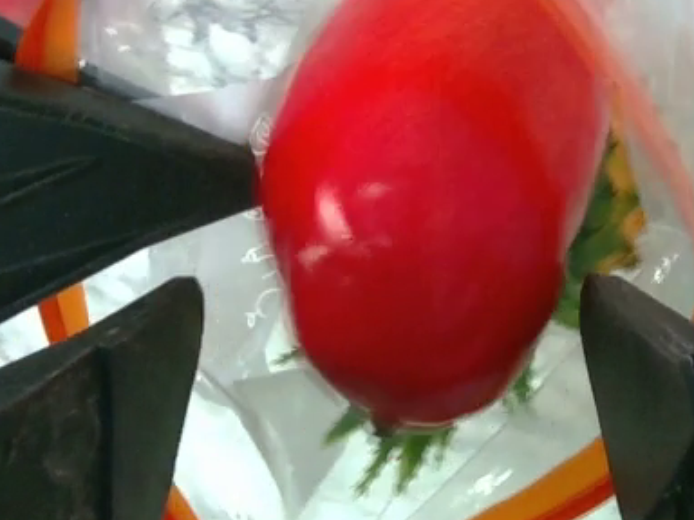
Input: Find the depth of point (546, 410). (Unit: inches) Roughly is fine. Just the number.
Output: 13
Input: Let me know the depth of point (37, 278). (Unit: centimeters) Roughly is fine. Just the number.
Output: 16
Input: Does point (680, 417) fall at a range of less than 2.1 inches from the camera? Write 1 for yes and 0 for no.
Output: 0
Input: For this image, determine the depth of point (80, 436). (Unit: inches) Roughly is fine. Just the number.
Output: 4
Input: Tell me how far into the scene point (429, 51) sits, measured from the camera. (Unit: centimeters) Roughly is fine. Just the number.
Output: 12
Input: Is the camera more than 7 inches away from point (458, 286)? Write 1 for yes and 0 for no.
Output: 0
